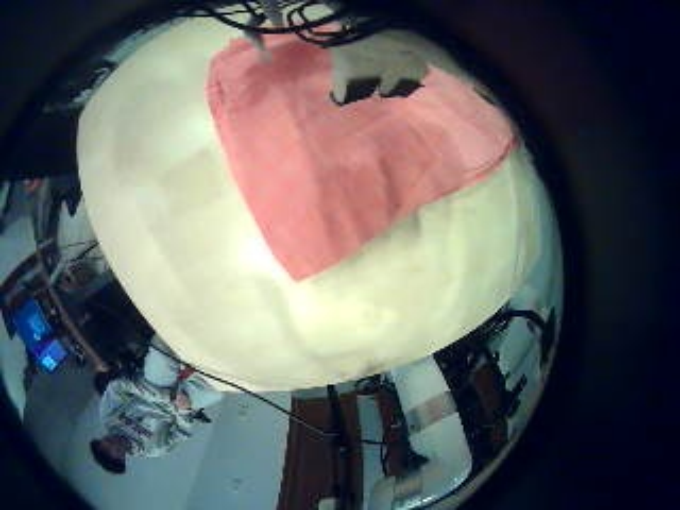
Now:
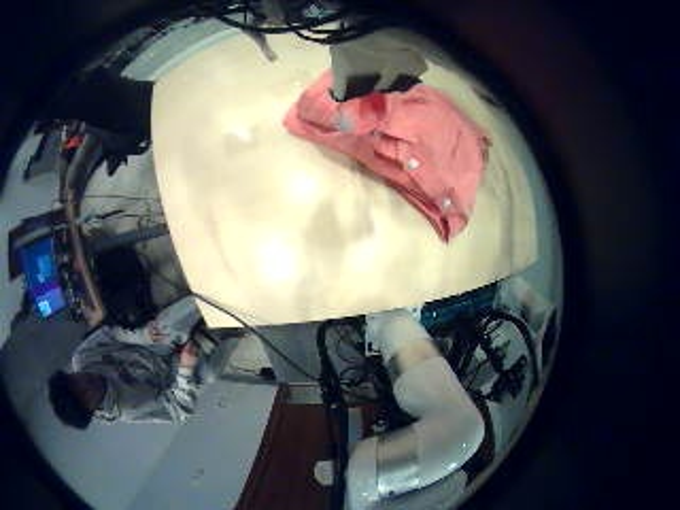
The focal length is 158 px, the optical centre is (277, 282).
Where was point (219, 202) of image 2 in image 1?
[183, 283]
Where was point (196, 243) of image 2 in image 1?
[173, 326]
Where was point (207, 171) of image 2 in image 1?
[149, 236]
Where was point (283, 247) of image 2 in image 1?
[287, 334]
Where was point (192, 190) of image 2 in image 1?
[141, 264]
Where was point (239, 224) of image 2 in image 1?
[219, 310]
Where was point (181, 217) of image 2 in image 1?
[143, 297]
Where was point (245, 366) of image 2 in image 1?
hidden
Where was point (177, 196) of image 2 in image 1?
[128, 271]
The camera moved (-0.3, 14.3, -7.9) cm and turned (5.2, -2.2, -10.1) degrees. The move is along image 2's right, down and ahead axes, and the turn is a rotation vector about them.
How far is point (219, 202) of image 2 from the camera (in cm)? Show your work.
In image 1: (183, 283)
Lens distortion: too large to triangulate
Depth ≈ 25.9 cm
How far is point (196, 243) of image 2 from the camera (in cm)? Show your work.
In image 1: (173, 326)
Lens distortion: too large to triangulate
Depth ≈ 30.2 cm
